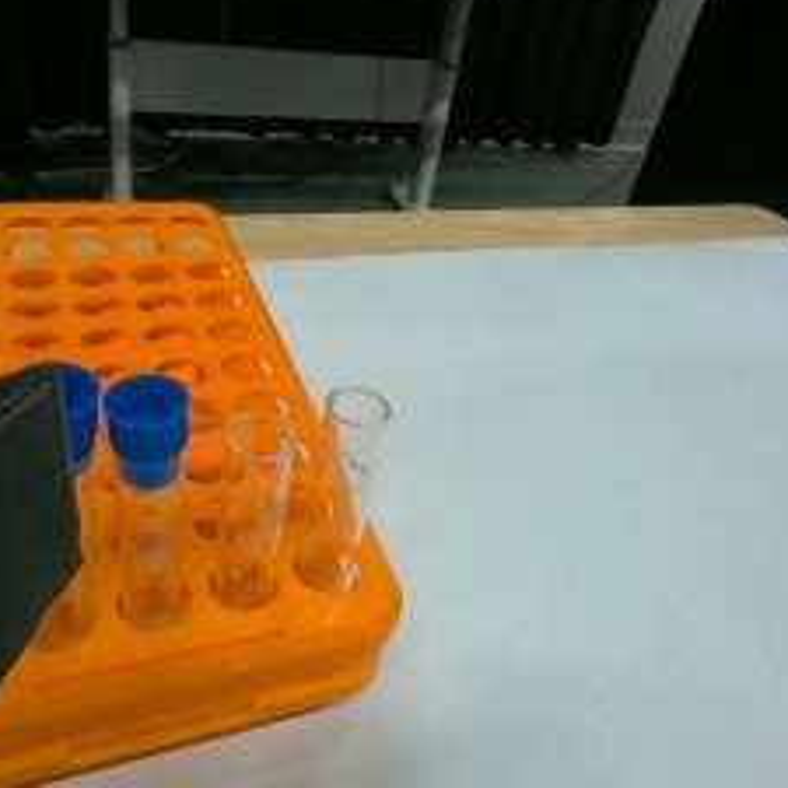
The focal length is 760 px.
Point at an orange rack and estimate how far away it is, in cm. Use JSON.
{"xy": [110, 288], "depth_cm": 29.4}
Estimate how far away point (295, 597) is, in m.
0.195
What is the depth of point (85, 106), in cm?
195.7
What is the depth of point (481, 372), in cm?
37.5
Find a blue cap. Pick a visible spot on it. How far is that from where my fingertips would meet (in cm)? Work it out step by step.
Where the fingertips would meet: at (439, 419), depth: about 11.4 cm
Blue cap: at (145, 401), depth: about 14.8 cm
Ahead = object depth - fingertip depth = 14.8 - 11.4 = 3.4 cm
Right of the fingertips: about -5.4 cm
Down from the fingertips: about -0.1 cm
Distance = sqrt(ahead^2 + right^2 + down^2) = sqrt(3.4^2 + (-5.4)^2 + (-0.1)^2) = 6.4 cm
